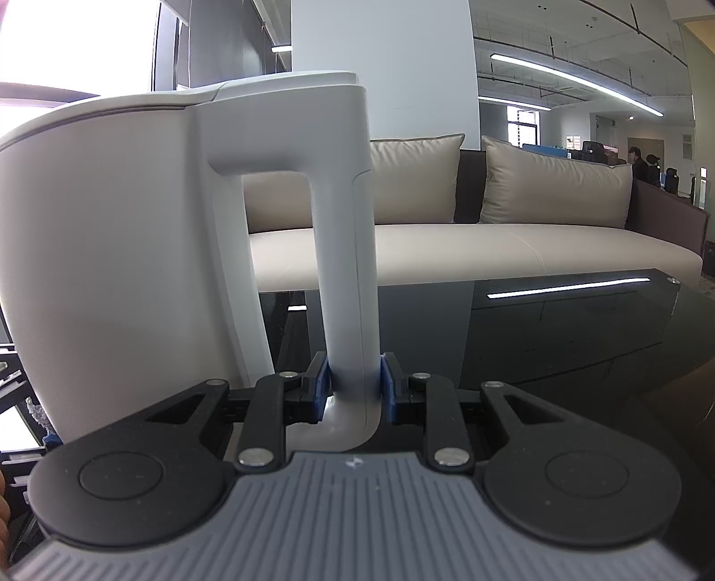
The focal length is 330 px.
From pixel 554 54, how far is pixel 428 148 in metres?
6.236

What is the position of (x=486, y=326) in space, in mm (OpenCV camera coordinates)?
(160, 51, 383)

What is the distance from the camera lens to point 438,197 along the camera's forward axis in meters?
1.219

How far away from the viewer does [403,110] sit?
145.6 cm

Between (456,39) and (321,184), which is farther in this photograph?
(456,39)

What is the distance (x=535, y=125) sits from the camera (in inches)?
219.94

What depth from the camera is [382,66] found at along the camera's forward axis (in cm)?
138.5

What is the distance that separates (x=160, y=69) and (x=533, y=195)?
242.2cm

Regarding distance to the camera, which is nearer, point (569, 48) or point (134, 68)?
point (134, 68)

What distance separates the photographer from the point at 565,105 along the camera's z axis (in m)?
5.500

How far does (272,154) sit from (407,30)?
1785mm

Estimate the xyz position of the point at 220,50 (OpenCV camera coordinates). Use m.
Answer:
(-1.274, -2.181, 2.327)

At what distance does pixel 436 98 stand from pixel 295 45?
2.509ft

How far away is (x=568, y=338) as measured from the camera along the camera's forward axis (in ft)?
1.091

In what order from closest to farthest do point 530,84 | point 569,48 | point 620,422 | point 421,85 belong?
point 620,422, point 421,85, point 569,48, point 530,84

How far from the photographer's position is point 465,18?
1289mm

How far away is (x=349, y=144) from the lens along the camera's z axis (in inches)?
3.54

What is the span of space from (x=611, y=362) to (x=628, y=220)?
4.925 ft

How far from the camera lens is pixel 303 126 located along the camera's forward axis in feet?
0.290

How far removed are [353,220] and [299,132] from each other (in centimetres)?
3.1

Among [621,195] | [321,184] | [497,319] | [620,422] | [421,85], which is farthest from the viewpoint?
[421,85]

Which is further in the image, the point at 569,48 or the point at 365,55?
the point at 569,48

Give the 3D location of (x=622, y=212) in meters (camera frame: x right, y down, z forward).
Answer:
(1.252, -0.335, 1.159)
